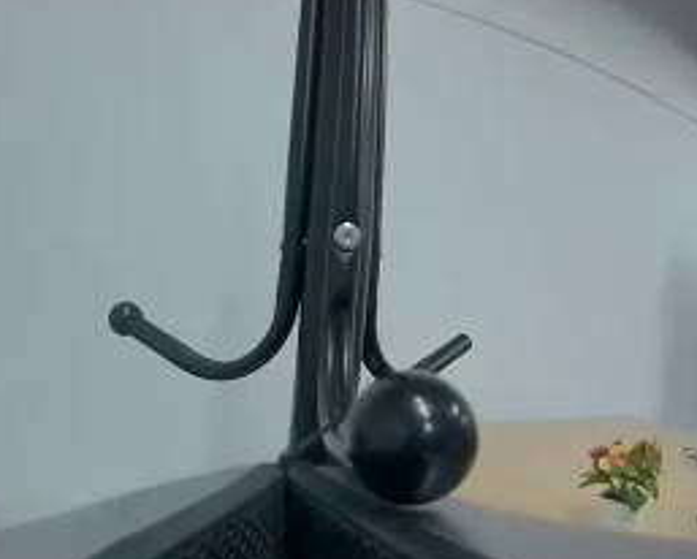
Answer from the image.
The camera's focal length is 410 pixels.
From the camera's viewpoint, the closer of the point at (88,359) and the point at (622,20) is the point at (88,359).
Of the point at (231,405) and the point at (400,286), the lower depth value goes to the point at (231,405).
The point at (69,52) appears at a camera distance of 889 mm.
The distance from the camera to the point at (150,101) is 969 mm.
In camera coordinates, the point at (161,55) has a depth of 981 mm.
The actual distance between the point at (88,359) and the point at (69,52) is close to 867 mm.
